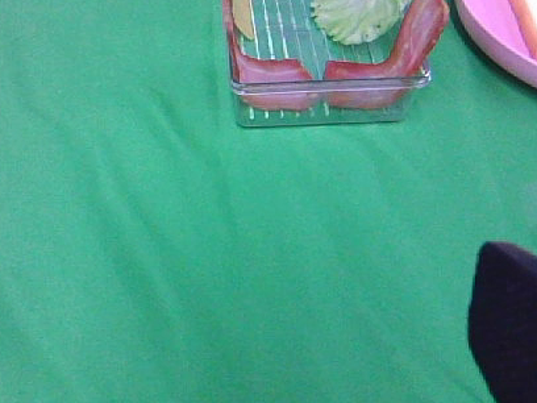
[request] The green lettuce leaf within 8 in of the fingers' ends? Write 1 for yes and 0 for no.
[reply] 0
